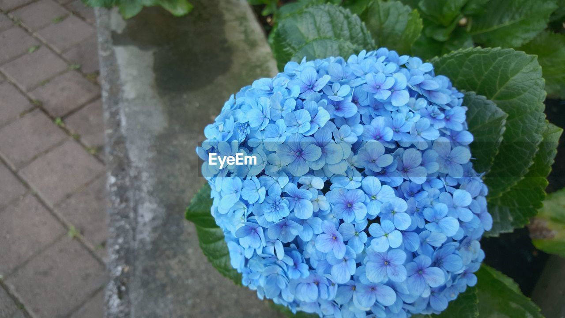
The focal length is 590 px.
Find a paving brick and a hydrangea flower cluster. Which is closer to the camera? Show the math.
Paving brick: at (62, 171), depth ~ 76.4 cm
Hydrangea flower cluster: at (350, 186), depth ~ 34.5 cm
Depths: 34.5 < 76.4
Closer to the camera: hydrangea flower cluster
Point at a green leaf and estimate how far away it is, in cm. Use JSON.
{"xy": [510, 97], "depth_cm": 41.8}
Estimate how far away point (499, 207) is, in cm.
46.0
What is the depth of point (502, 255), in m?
0.575
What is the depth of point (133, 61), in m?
0.749
